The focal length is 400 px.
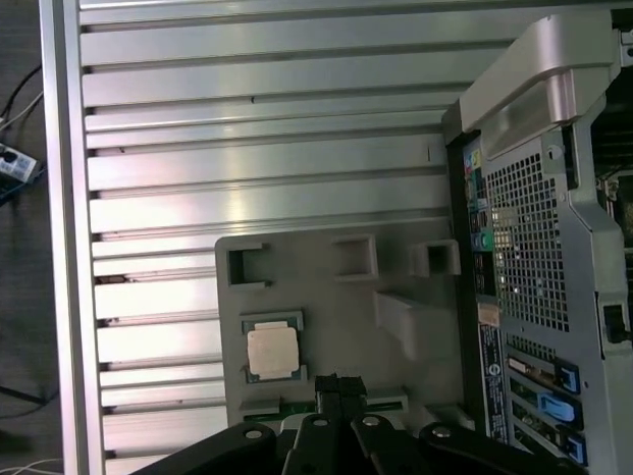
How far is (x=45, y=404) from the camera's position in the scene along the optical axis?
1162 millimetres

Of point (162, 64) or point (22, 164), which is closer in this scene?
point (162, 64)

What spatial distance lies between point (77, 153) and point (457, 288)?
37.2cm

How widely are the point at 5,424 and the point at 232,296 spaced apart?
1.252 m

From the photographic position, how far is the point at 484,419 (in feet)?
1.169

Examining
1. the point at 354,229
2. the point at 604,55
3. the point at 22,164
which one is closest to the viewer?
the point at 604,55

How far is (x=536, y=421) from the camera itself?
0.986 feet

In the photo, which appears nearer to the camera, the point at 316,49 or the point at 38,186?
the point at 316,49

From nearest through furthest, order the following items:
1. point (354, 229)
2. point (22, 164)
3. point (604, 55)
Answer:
point (604, 55)
point (354, 229)
point (22, 164)

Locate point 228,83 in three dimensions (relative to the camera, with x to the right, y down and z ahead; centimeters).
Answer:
(-8.3, -14.6, 38.1)

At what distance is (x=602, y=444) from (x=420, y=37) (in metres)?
0.353

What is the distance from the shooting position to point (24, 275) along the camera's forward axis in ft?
3.850

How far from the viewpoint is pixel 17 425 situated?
1160 millimetres

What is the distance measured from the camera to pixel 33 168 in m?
1.164

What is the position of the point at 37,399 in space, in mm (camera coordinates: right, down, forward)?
(-817, 473, 1160)

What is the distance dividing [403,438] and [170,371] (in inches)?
12.39

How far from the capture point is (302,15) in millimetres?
386

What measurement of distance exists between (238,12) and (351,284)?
0.280 m

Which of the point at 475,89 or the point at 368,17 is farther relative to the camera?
the point at 368,17

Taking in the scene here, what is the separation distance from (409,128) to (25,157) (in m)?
1.220

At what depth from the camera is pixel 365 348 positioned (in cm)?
36.7

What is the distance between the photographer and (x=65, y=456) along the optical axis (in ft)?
1.185

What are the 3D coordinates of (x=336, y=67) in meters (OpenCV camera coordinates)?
(0.019, -0.162, 0.384)
